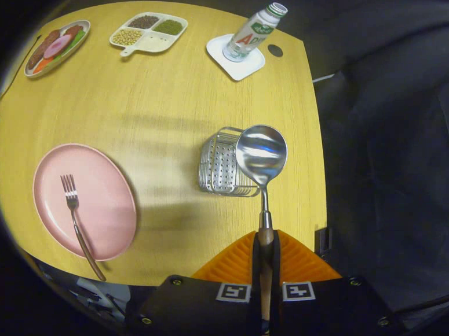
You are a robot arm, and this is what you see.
How far would I have to move to get from the white square coaster seen at (237, 60) to the yellow wood-grain table seen at (160, 94) in a straight line?
Options: 86 mm | 133 mm | 322 mm | 207 mm
207 mm
Give me the range from the camera to the yellow wood-grain table seen at (160, 94).
Options: 328 mm | 1462 mm | 693 mm | 156 mm
328 mm
Who's farther from the camera here, the white square coaster seen at (237, 60) or the green-and-white plastic bottle seen at (253, 33)?
Options: the white square coaster | the green-and-white plastic bottle
the white square coaster
